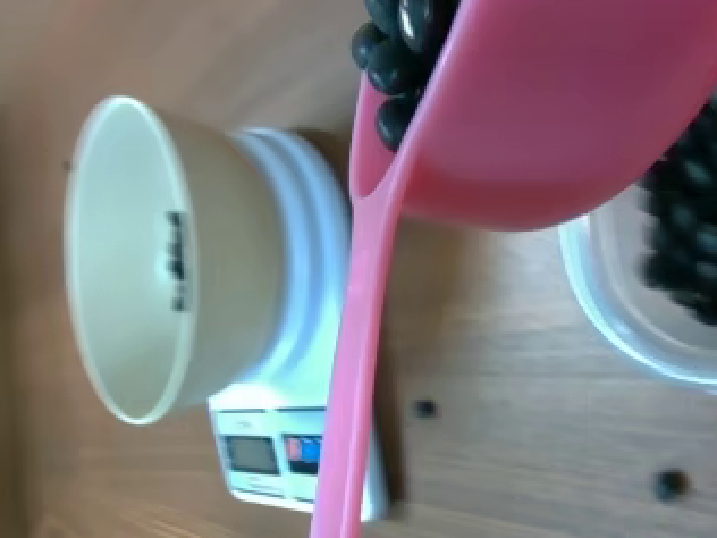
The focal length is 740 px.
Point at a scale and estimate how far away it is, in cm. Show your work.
Position in the image: (266, 412)
Edges: (262, 503), (297, 136)
Apparent size = √((297 - 262)² + (503 - 136)²) = 369 px
Real size ≈ 21.9 cm
Distance from the camera = focal length · real size / apparent size = 740 · 21.9 / 369 = 43.9 cm
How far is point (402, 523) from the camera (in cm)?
37.9
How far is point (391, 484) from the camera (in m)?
0.384
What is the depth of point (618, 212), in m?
0.198
